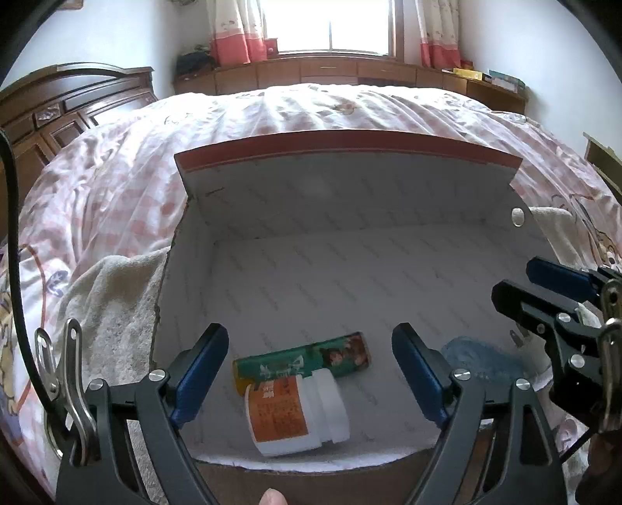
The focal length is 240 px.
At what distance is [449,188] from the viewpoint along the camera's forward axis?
0.17 metres

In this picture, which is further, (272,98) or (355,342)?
(272,98)

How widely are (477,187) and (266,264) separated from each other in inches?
7.56

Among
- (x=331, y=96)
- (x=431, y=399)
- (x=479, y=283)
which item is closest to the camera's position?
(x=431, y=399)

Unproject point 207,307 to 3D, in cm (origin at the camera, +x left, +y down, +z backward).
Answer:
(7.6, 3.4, -16.1)

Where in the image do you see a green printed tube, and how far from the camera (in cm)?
(303, 359), 12.8 cm

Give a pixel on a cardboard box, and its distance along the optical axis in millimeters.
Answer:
(349,217), 191 millimeters

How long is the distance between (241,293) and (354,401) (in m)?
0.11

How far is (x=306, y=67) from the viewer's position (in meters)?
1.59

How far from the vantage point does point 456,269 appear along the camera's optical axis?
17.3 cm

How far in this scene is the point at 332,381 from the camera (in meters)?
0.10

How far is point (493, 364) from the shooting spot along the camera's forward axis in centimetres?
11.4

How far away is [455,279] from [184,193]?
0.31 metres

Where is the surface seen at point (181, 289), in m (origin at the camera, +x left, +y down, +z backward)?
(0.081, 0.017, -0.132)

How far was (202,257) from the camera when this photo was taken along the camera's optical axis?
16.8cm

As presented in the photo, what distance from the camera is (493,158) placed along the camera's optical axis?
0.451ft

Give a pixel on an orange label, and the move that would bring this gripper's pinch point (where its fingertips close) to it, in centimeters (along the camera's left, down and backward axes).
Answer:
(297, 413), offset (0.6, 3.0, 4.5)

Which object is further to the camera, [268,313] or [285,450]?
[268,313]

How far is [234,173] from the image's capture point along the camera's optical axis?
0.14m
